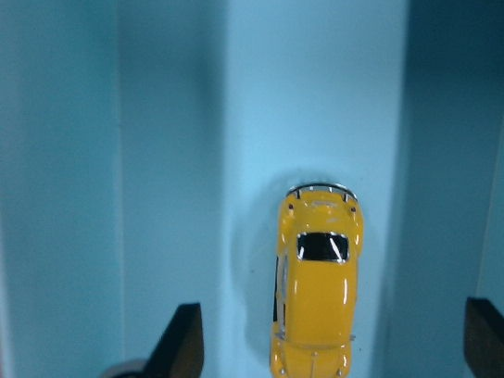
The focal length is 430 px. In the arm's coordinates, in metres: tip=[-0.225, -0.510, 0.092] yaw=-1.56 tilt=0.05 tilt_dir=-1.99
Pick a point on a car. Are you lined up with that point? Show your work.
Car: pixel (320, 220)
Spot straight below the gripper: (316, 256)
Error right in the picture ≈ 0.003 m
Error up in the picture ≈ 0.017 m
Picture right, in the arm's axes = (cos(yaw), sin(yaw)) = (cos(-1.56), sin(-1.56)) = (0.011, -1.000)
Picture up, in the arm's axes = (-sin(yaw), cos(yaw)) = (1.000, 0.011)
Move = error right × picture right + error up × picture up = 0.003 × (0.011, -1.000) + 0.017 × (1.000, 0.011) = (0.017, -0.003) m
Target = tip + move = (-0.225, -0.510) + (0.017, -0.003) = (-0.208, -0.513) m
Distance to move = √(0.017² + (-0.003)²) = 0.017 m
Lined up (within 0.02 m)? 0.017 < 0.02, so yes
